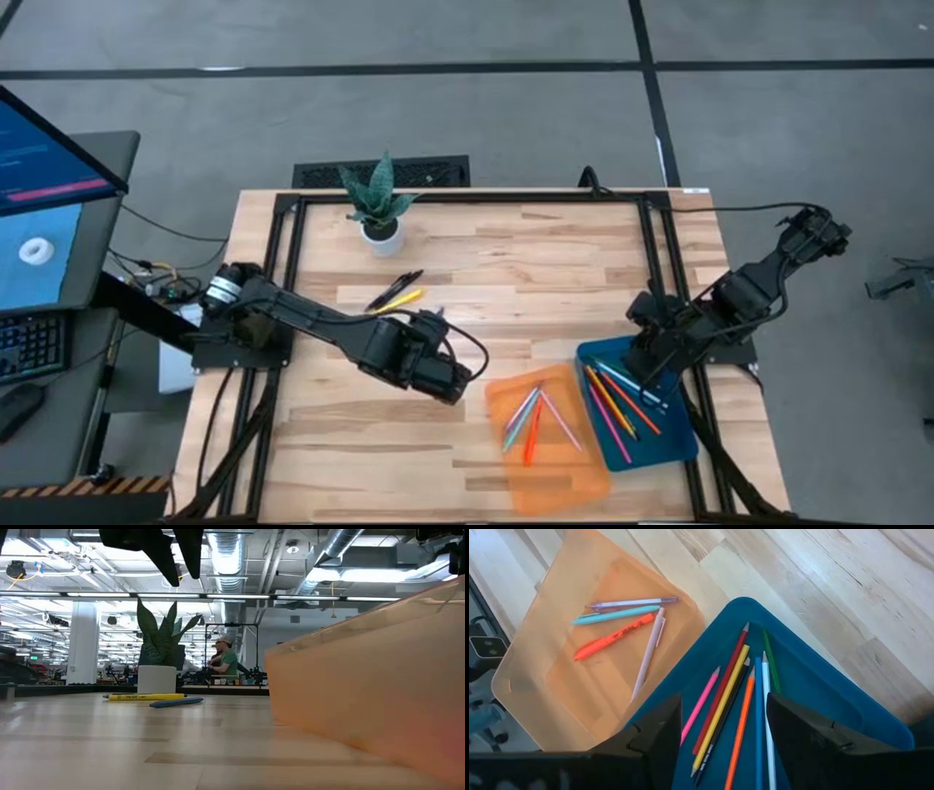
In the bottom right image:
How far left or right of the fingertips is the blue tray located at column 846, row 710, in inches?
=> right: 5.6in
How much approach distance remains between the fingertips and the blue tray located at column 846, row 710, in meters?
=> 0.115m
